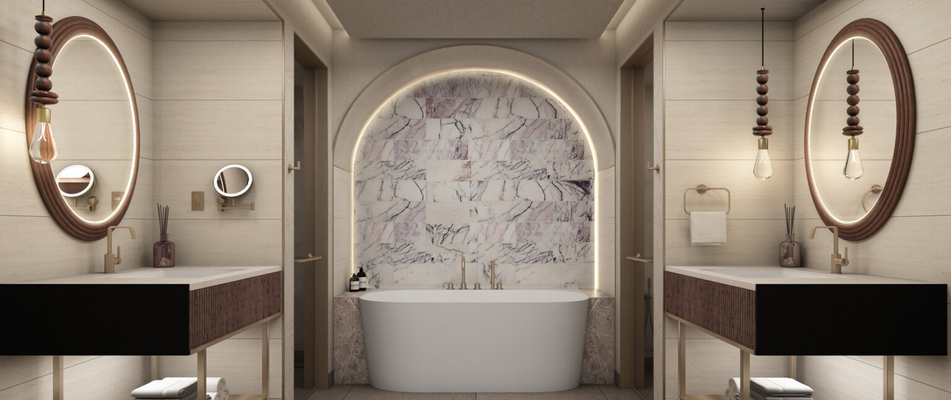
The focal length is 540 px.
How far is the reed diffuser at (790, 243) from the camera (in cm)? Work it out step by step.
Edge pixels: (790, 206), (790, 267)
Physical size ≈ 31.8 cm
Apparent size = 267 - 206 = 61 px
Distance = focal length * physical size / apparent size = 540 * 31.8 / 61 = 281.5 cm
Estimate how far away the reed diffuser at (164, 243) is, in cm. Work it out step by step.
Edge pixels: (164, 205), (163, 267)
Physical size ≈ 31.5 cm
Apparent size = sqrt((164 - 163)^2 + (267 - 205)^2) = 62 px
Distance = focal length * physical size / apparent size = 540 * 31.5 / 62 = 274.4 cm
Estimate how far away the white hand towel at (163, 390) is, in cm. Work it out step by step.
Edge pixels: (131, 392), (196, 390)
Physical size ≈ 28.4 cm
Apparent size = sqrt((196 - 131)^2 + (392 - 390)^2) = 65 px
Distance = focal length * physical size / apparent size = 540 * 28.4 / 65 = 235.9 cm
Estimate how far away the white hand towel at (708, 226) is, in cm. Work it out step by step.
Edge pixels: (689, 228), (726, 228)
Physical size ≈ 19.7 cm
Apparent size = 726 - 689 = 37 px
Distance = focal length * physical size / apparent size = 540 * 19.7 / 37 = 287.5 cm
